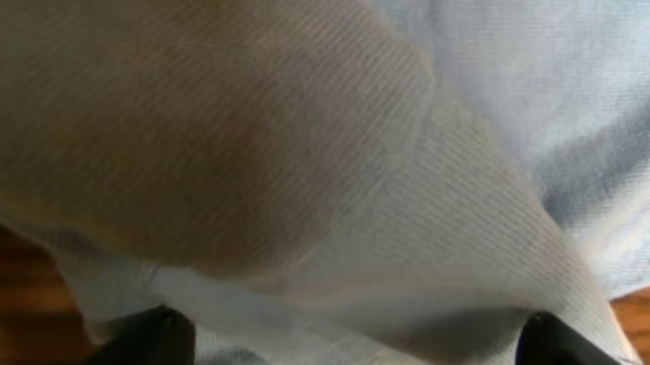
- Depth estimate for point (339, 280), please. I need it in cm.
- 9.4 cm
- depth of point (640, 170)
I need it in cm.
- 12.0 cm
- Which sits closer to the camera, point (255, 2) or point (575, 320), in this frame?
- point (255, 2)
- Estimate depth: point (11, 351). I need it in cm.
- 9.5 cm
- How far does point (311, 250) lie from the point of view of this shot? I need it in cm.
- 8.8 cm
